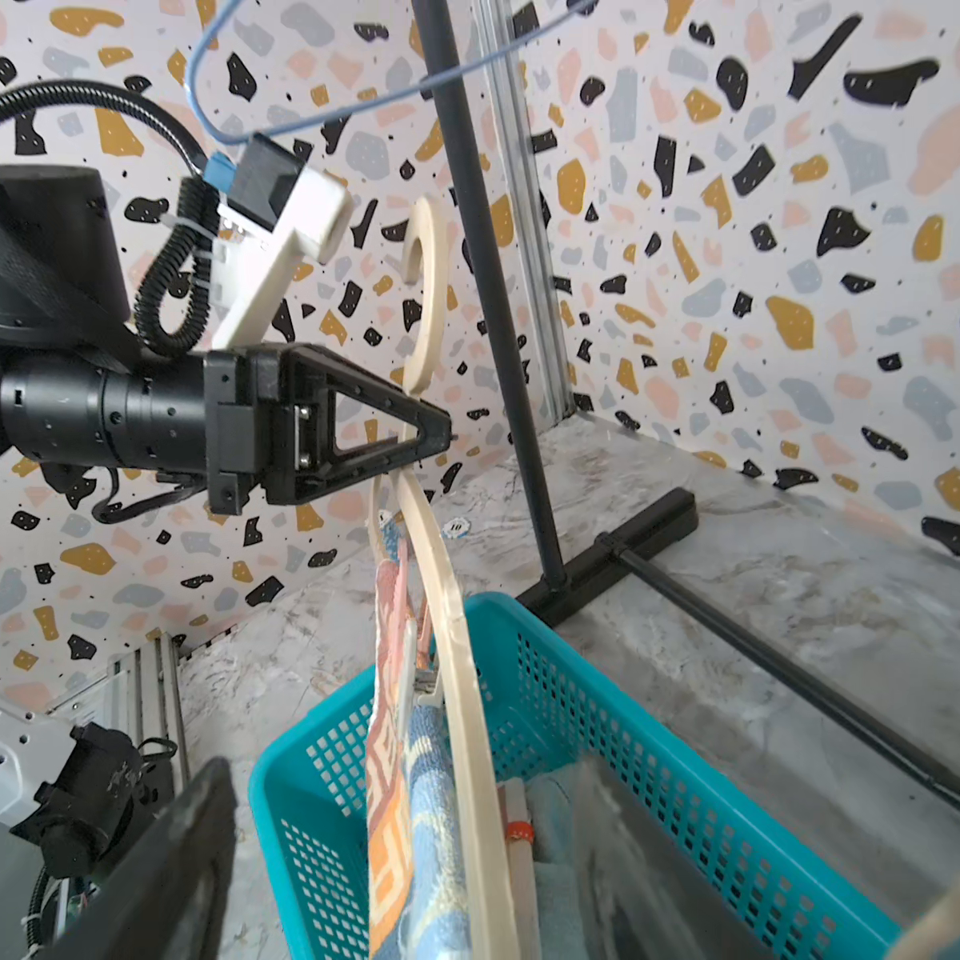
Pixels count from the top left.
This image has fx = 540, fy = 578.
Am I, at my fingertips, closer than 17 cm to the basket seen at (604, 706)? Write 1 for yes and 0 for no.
0
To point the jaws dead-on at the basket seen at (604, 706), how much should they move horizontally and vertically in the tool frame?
right: 14.3 cm and down: 22.4 cm
